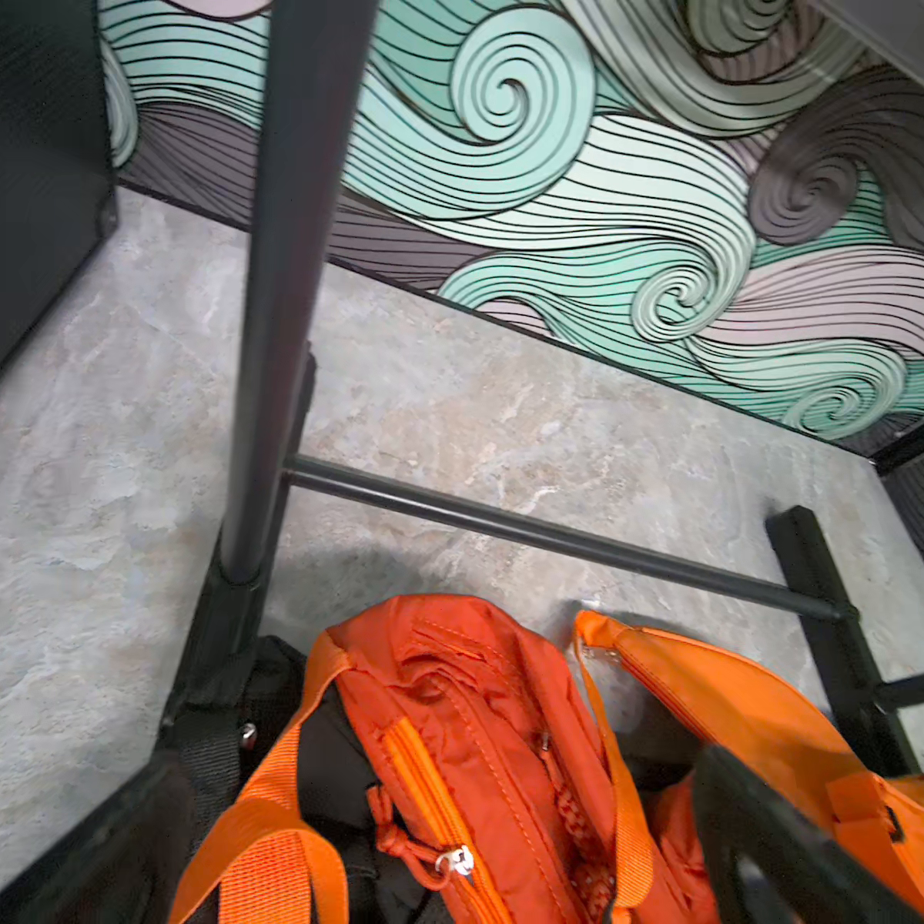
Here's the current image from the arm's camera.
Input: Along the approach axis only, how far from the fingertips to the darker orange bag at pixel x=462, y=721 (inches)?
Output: 5.2 in.
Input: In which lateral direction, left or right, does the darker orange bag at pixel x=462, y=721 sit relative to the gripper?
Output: Right.
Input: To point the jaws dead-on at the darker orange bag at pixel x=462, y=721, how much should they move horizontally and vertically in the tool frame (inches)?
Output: 0.5 in to the right, 6.0 in down.
